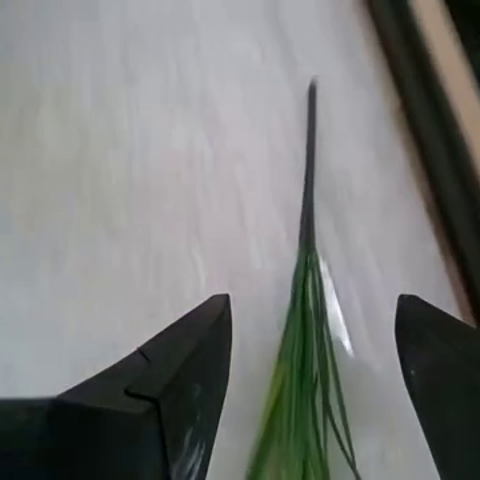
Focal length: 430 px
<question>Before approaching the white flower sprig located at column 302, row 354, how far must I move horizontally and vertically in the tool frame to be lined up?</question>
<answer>Right by 0.3 cm, then down by 7.2 cm.</answer>
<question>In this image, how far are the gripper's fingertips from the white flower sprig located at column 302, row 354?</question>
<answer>Approximately 11.1 cm.</answer>
